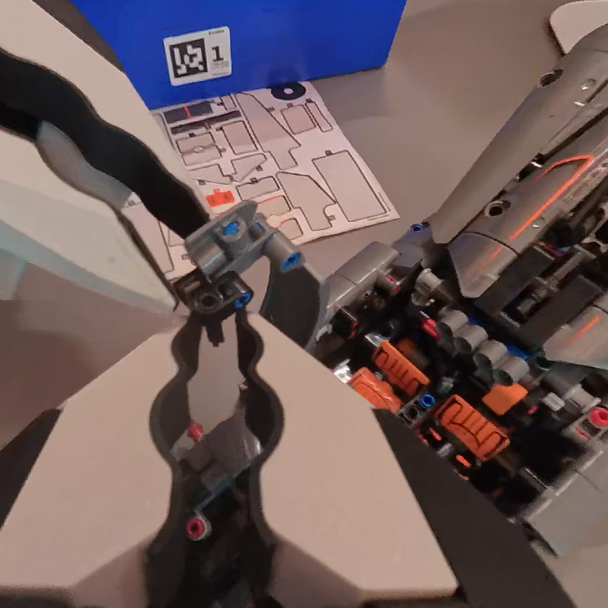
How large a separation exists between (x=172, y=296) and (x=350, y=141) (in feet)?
0.79

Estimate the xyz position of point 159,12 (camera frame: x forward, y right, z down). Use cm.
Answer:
(28.5, -8.6, -16.3)

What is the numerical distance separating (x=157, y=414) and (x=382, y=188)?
0.794 feet

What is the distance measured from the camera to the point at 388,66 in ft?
1.23

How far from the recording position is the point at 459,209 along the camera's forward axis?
0.20 m

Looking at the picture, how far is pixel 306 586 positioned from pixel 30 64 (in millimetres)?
143

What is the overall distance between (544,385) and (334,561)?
0.14 metres

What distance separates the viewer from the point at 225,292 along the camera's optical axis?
12.5 centimetres

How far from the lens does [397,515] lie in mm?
74

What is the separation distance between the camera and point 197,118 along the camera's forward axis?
331 millimetres

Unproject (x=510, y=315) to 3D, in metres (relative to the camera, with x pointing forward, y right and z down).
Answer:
(0.180, 0.067, 0.006)

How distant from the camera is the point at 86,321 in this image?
234mm

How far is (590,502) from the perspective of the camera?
0.16 meters

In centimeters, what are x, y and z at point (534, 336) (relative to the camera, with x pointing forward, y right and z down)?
(17.3, 7.2, 1.3)

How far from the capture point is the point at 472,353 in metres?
0.18

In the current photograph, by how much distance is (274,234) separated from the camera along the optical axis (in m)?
0.13
